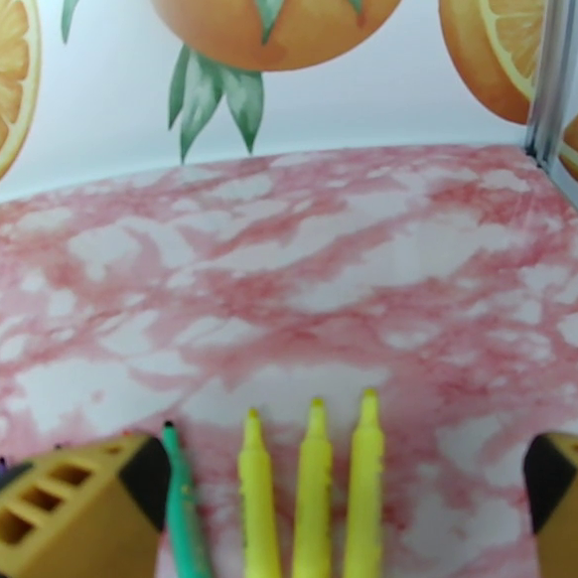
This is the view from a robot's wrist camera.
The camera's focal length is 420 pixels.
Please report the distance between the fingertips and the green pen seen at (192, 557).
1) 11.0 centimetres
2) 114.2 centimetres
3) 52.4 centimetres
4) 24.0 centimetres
1) 11.0 centimetres
